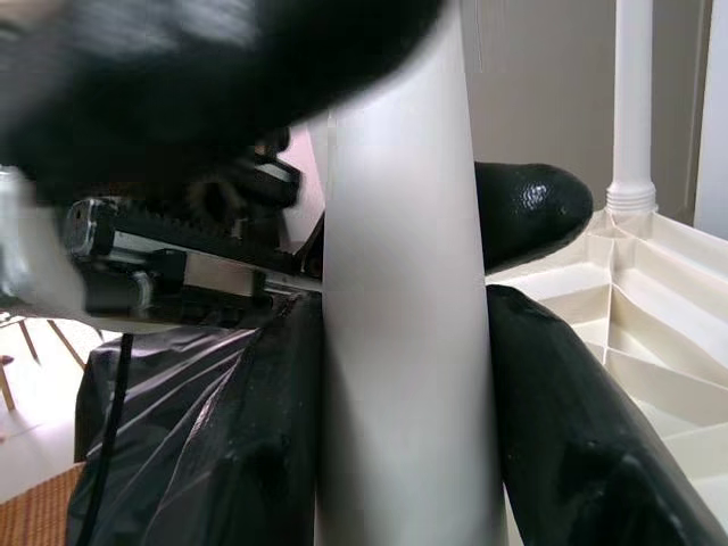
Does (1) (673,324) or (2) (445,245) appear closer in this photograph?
(2) (445,245)

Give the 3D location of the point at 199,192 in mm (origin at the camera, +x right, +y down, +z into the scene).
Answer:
(-38, -18, 106)

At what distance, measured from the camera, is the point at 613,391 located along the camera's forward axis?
61 millimetres

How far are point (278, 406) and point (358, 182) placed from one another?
0.042 meters

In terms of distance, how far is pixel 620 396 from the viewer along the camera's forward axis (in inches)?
2.40

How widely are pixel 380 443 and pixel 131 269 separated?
0.222 feet

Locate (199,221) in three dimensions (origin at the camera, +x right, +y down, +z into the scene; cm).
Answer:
(-3.8, -1.1, 10.5)

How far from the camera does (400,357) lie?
0.074 meters

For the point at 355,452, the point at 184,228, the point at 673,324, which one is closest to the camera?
the point at 355,452

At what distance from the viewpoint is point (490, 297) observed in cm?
8.7

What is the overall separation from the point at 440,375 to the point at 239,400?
0.031m

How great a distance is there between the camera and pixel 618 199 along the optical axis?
0.485m

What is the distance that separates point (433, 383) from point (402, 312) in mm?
12

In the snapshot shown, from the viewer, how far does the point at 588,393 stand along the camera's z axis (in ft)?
0.198

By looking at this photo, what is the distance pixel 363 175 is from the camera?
8.3 cm

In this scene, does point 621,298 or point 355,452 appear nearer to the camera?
point 355,452

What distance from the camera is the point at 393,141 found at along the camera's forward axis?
0.270ft

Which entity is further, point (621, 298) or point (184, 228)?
point (621, 298)

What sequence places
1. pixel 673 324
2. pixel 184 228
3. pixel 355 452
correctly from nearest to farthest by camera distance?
pixel 355 452, pixel 184 228, pixel 673 324

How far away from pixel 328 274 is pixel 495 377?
0.035 m

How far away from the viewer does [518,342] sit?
0.074 m

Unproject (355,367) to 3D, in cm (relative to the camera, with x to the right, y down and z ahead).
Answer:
(-0.1, 1.6, 7.6)

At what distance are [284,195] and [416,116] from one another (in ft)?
0.173
